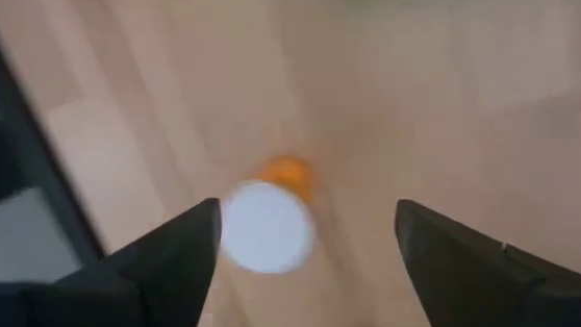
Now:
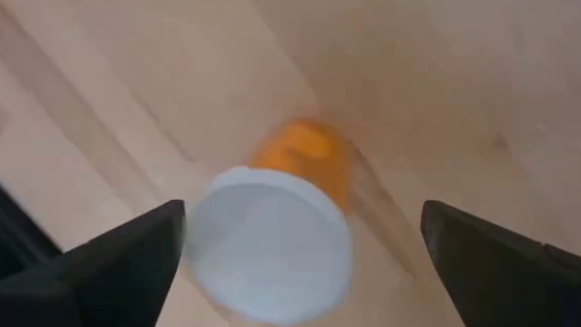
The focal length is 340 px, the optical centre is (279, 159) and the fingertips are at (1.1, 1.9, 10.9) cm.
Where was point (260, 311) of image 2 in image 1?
[254, 265]
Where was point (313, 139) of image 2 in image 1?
[296, 170]
